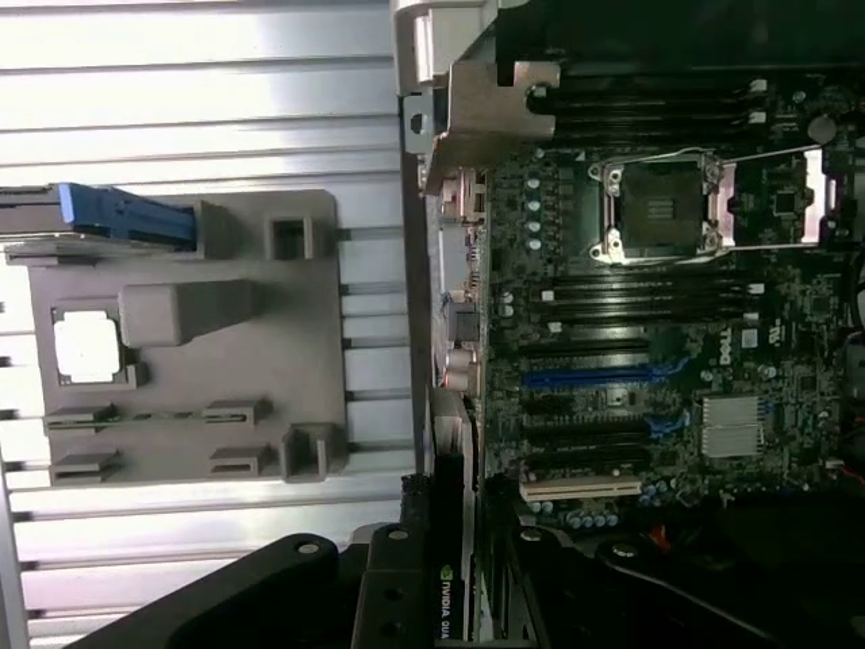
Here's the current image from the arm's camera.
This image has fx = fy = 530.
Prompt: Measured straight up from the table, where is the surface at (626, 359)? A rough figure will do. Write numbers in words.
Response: two centimetres

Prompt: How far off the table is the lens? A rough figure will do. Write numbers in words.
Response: thirty-nine centimetres

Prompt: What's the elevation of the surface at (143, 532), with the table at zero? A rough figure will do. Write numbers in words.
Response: zero centimetres

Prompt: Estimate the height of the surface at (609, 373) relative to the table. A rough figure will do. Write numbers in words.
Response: two centimetres

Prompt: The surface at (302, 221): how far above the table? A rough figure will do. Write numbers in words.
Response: four centimetres

